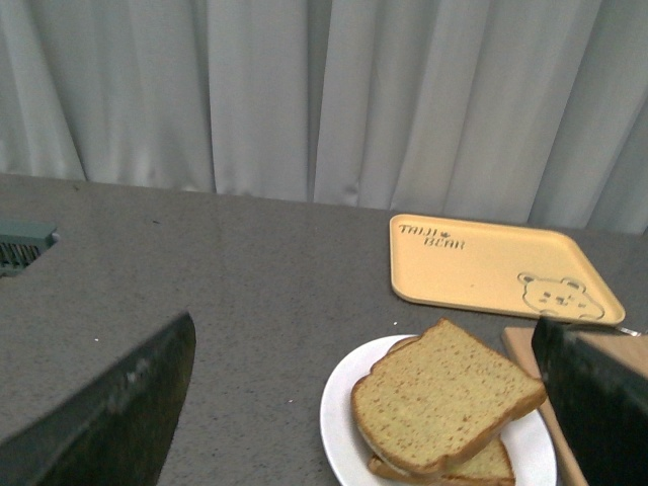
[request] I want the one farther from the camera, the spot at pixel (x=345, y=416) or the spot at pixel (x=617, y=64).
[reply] The spot at pixel (x=617, y=64)
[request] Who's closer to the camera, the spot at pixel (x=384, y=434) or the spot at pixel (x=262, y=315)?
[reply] The spot at pixel (x=384, y=434)
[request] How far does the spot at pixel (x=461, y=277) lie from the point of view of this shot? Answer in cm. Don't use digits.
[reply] Fifty-nine centimetres
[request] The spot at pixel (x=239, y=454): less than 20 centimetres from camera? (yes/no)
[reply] No
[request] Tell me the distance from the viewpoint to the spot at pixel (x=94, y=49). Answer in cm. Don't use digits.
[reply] Sixty-five centimetres
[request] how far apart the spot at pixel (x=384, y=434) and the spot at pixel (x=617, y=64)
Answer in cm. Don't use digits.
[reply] Sixty-four centimetres
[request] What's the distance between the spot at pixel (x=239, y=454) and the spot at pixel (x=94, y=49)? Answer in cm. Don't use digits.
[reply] Sixty-six centimetres
